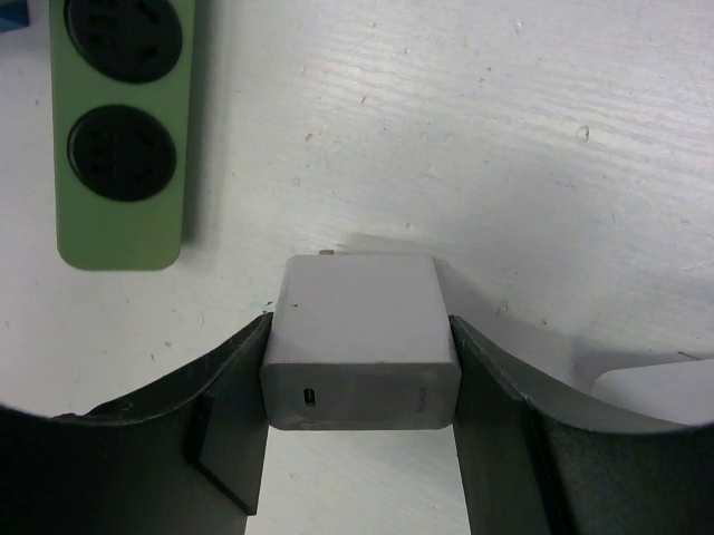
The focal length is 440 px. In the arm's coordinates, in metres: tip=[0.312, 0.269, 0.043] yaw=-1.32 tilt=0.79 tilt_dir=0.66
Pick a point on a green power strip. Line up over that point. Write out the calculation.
Green power strip: pixel (119, 89)
Where the gripper would land: (361, 327)
Error right in the picture ≈ -0.099 m
Error up in the picture ≈ 0.084 m
Picture right, in the arm's axes = (cos(yaw), sin(yaw)) = (cos(-1.32), sin(-1.32)) = (0.248, -0.969)
Picture up, in the arm's axes = (-sin(yaw), cos(yaw)) = (0.969, 0.248)
Move = error right × picture right + error up × picture up = -0.099 × (0.248, -0.969) + 0.084 × (0.969, 0.248) = (0.057, 0.117) m
Goal = tip + move = (0.312, 0.269) + (0.057, 0.117) = (0.369, 0.386) m
Length of the move = √(0.057² + 0.117²) = 0.130 m
Lined up to begin with (within 0.02 m)? 0.130 ≥ 0.02, so no
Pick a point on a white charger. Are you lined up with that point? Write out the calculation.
White charger: pixel (360, 356)
Where the gripper would land: (361, 327)
Error right in the picture ≈ 0.011 m
Error up in the picture ≈ 0.000 m
Picture right, in the arm's axes = (cos(yaw), sin(yaw)) = (cos(-1.32), sin(-1.32)) = (0.248, -0.969)
Picture up, in the arm's axes = (-sin(yaw), cos(yaw)) = (0.969, 0.248)
Move = error right × picture right + error up × picture up = 0.011 × (0.248, -0.969) + 0.000 × (0.969, 0.248) = (0.003, -0.011) m
Goal = tip + move = (0.312, 0.269) + (0.003, -0.011) = (0.315, 0.258) m
Length of the move = √(0.003² + (-0.011)²) = 0.011 m
Lined up (within 0.02 m)? 0.011 < 0.02, so yes
